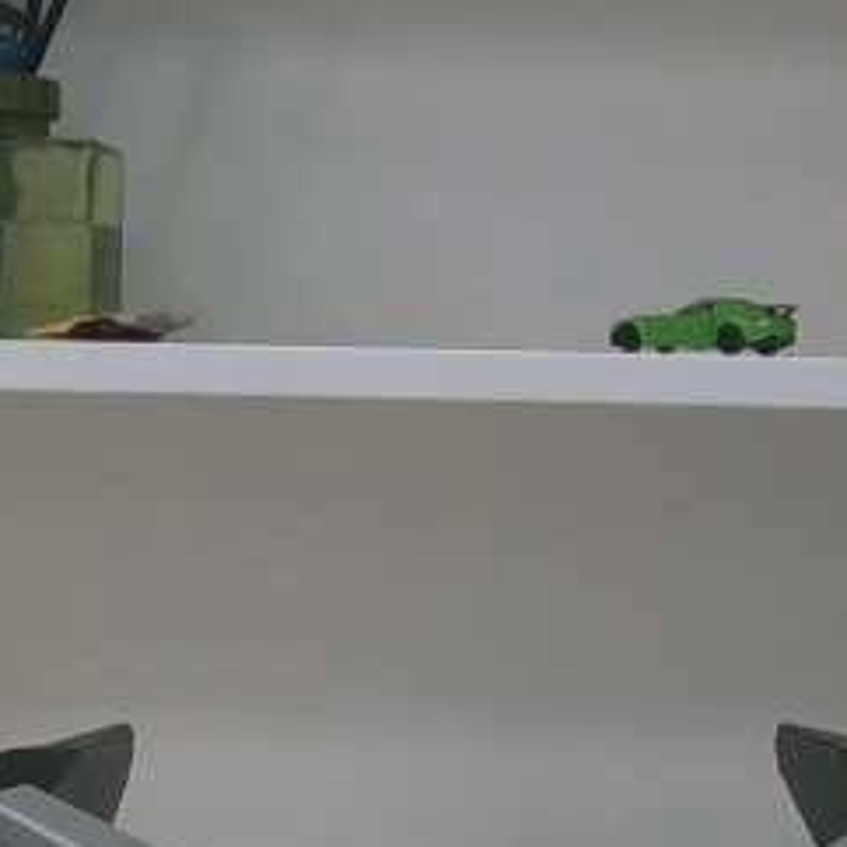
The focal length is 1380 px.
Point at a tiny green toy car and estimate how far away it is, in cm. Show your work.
Location: (712, 327)
Edge pixels: (618, 323), (796, 328)
Span in the image = √((796 − 618)² + (328 − 323)²) = 178 px
Actual span ≈ 7.8 cm
Depth = focal length × actual span ÷ span in the image = 1380 × 7.8 ÷ 178 = 60.5 cm
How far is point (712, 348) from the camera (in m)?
0.59
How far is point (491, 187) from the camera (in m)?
0.74
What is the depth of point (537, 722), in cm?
75.5
